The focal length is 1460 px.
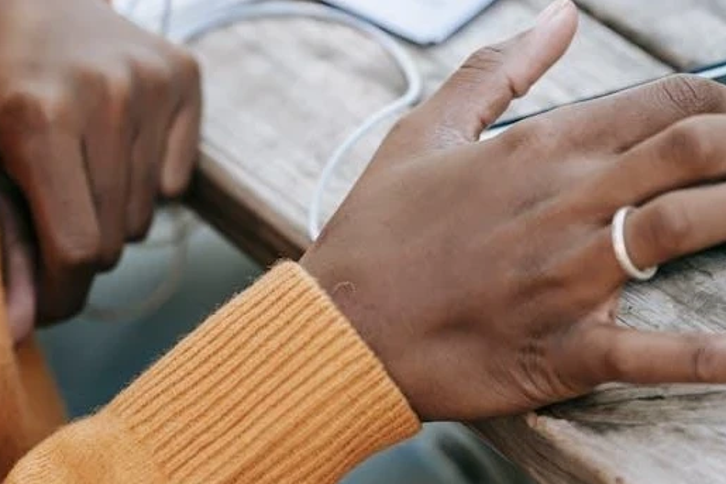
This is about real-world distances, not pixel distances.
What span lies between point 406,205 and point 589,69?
0.57 ft

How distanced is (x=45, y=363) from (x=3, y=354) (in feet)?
0.53

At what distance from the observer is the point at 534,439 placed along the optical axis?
573mm

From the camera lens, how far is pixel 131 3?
92 centimetres

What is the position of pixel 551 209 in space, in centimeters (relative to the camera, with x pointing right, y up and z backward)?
(7, 1, -57)

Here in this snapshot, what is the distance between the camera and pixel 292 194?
0.71 m

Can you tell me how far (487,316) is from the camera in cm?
57

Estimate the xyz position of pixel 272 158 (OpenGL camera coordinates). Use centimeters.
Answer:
(-5, 4, -74)

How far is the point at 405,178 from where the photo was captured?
2.01 feet

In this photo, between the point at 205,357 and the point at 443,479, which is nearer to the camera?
the point at 205,357

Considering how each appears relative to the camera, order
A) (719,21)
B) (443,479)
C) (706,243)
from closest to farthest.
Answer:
(706,243)
(719,21)
(443,479)

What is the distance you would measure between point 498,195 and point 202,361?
141 millimetres

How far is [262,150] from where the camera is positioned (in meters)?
0.74

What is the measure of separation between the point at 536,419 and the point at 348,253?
104mm

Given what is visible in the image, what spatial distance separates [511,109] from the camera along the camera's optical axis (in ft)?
2.32

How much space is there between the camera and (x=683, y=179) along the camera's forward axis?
555 mm

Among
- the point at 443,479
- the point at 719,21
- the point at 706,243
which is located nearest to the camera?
the point at 706,243

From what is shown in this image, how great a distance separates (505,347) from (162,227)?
0.43 meters

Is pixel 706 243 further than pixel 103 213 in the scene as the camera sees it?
No

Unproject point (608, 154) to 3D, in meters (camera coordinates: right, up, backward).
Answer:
(0.10, 0.03, -0.58)

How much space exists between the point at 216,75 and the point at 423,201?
0.23 meters

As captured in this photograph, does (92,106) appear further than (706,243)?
Yes

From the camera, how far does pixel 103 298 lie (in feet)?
3.02
